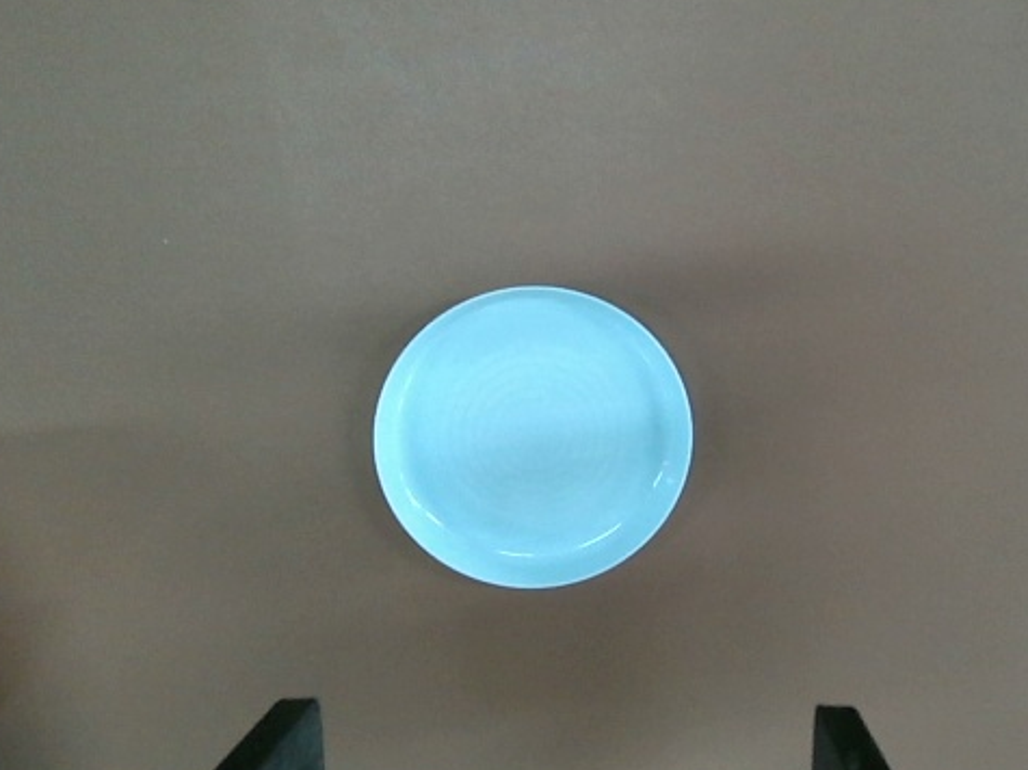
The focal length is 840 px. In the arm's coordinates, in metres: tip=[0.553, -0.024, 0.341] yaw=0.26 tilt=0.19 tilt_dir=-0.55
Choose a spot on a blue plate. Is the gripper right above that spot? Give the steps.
Blue plate: pixel (531, 416)
Spot straight below the gripper: (529, 378)
Offset right in the picture ≈ 0.000 m
Offset up in the picture ≈ -0.024 m
Picture right, in the arm's axes = (cos(yaw), sin(yaw)) = (cos(0.26), sin(0.26)) = (0.966, 0.257)
Picture up, in the arm's axes = (-sin(yaw), cos(yaw)) = (-0.257, 0.966)
Move = offset right × picture right + offset up × picture up = 0.000 × (0.966, 0.257) + (-0.024) × (-0.257, 0.966) = (0.006, -0.023) m
New position = tip + move = (0.553, -0.024) + (0.006, -0.023) = (0.559, -0.047) m
Length of the move = √(0.006² + (-0.023)²) = 0.024 m
Lined up (within 0.02 m)? 0.024 ≥ 0.02, so no
